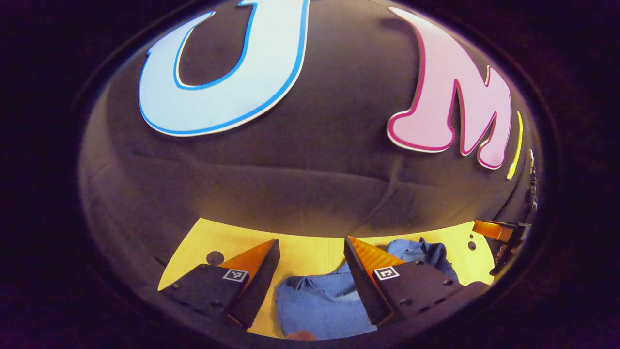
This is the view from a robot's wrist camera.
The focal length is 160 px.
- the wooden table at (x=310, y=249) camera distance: 36.5 cm.
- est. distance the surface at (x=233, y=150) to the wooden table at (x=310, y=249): 32.6 cm.
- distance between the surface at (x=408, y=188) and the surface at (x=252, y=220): 33.5 cm.
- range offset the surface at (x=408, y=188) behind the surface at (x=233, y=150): 3.9 cm.
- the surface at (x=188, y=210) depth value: 33.1 cm.
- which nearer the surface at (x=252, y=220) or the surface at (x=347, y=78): The surface at (x=347, y=78).
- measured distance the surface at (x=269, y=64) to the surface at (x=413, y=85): 16.4 cm.
